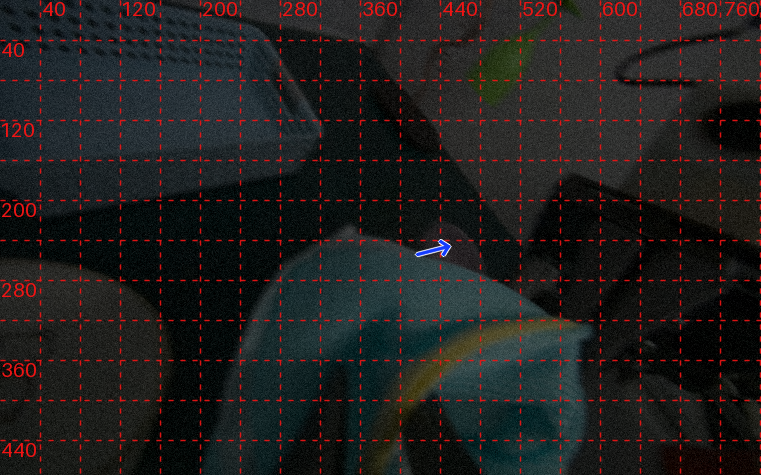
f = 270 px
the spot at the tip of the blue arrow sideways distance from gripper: 12.5 cm right.
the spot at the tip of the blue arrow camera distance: 45.6 cm.
